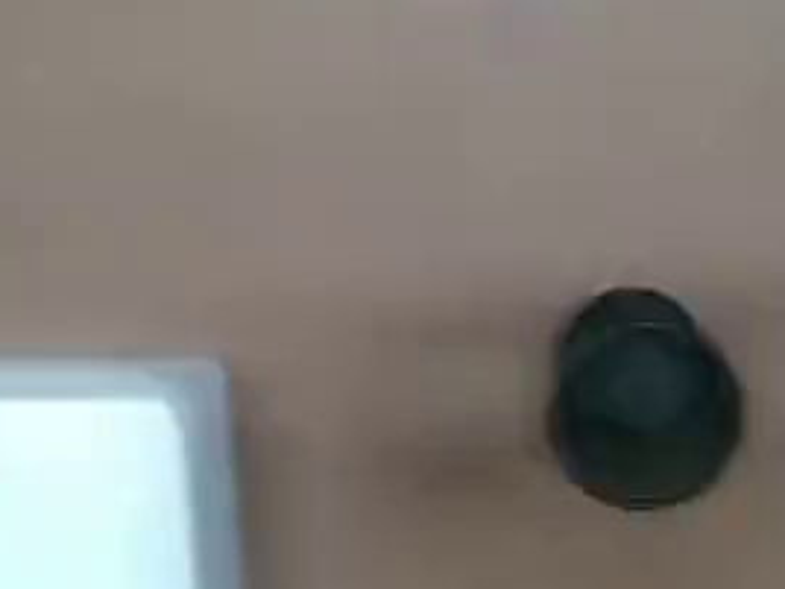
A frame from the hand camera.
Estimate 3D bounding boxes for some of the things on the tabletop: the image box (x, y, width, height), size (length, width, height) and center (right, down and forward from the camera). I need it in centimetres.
1. black cylindrical object: [548, 287, 196, 223], [8.5, 8.4, 10.5], [11.9, 4.4, 54.5] cm

